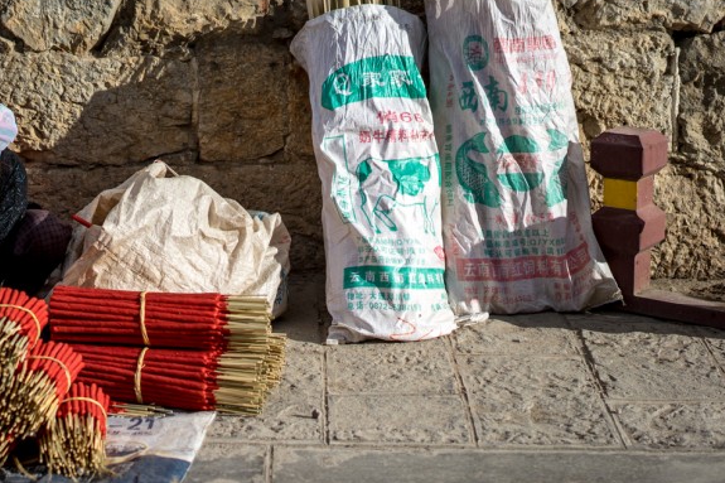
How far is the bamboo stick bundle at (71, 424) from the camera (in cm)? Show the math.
Edges: (78, 381), (78, 479)
Real size ≈ 25.7 cm
Size in pixels = 479 − 381 = 98 px
Focal length ≈ 1210 px
Depth = focal length × real size / size in pixels = 1210 × 25.7 / 98 = 317.3 cm
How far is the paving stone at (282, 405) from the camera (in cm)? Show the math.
Edges: (213, 425), (323, 425)
Real size ≈ 32.3 cm
Size in pixels = 323 − 213 = 110 px
Depth = focal length × real size / size in pixels = 1210 × 32.3 / 110 = 355.3 cm
